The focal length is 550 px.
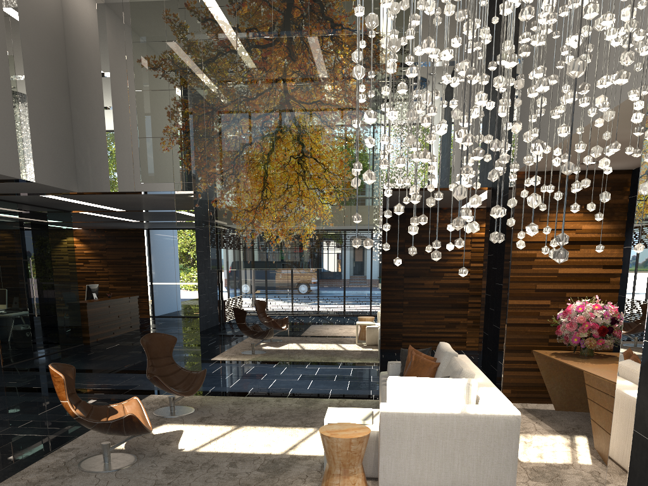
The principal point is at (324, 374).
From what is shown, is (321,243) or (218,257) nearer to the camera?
(218,257)

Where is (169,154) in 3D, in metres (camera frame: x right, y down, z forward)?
(-2.02, -2.88, 7.15)

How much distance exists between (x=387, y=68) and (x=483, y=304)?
20.9 ft

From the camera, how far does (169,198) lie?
29.7 feet

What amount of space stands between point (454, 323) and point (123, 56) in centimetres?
729

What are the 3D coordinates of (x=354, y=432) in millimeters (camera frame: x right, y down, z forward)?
(224, 435, 4061)

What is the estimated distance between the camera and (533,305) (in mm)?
6658

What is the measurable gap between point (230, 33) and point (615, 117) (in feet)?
16.1

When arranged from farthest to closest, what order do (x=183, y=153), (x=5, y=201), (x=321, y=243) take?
(x=5, y=201), (x=321, y=243), (x=183, y=153)

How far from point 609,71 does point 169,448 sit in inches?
185

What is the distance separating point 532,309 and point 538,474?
9.00ft

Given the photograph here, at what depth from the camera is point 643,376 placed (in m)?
3.27

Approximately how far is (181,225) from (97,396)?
255 centimetres

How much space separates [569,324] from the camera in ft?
19.1

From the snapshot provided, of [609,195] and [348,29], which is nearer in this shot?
[609,195]

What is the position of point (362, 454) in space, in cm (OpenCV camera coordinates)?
(29, 60, 407)

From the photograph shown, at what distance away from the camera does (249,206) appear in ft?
23.6

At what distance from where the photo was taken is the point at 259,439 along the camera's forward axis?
5.51 meters

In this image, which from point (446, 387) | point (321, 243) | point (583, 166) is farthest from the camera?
point (321, 243)

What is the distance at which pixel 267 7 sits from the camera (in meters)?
6.69

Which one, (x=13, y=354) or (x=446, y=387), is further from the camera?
(x=13, y=354)

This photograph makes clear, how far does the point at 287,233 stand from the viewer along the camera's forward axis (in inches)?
284

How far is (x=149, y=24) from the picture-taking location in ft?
22.5
